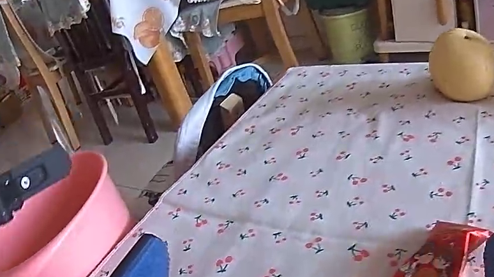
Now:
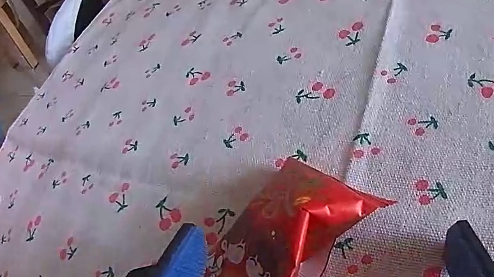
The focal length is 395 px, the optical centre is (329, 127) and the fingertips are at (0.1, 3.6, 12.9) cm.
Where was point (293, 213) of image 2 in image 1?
[461, 234]
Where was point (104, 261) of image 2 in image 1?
out of view
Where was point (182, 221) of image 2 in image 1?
[371, 256]
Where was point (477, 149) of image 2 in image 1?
out of view
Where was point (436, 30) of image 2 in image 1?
out of view
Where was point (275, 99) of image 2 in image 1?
[417, 195]
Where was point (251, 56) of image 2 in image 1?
[394, 172]
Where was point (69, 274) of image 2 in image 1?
out of view
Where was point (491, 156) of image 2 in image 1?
out of view
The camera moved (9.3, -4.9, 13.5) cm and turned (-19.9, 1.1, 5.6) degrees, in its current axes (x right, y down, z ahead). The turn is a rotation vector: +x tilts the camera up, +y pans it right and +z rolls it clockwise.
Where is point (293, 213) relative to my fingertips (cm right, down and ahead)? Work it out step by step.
Same point in image 1: (461, 234)
Lens distortion: too large to triangulate
Estimated depth ≈ 11.2 cm
Right of the camera = (x − centre x) × depth ÷ focal length = (293 − 329) × 11.2 ÷ 395 = -1.0 cm
Down from the camera = (y − centre y) × depth ÷ focal length = (213 − 127) × 11.2 ÷ 395 = 2.4 cm
From the fingertips = (right, down, depth) − fingertips = (-1.0, 2.4, 11.2) − (0.1, 3.6, 12.9) = (-1.1, -1.2, -1.7) cm
Would the fingertips close on that exact spot? maybe
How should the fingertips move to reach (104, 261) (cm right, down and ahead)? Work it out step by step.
Same point in image 1: out of view, so can't triangulate
Estimated depth ≈ 15.5 cm
Right of the camera ≈ -10.5 cm
Down from the camera ≈ 6.3 cm
From the fingertips = (right, down, depth) − fingertips = (-10.5, 6.3, 15.5) − (0.1, 3.6, 12.9) = (-10.6, 2.7, 2.6) cm
Would the fingertips close on that exact spot? no
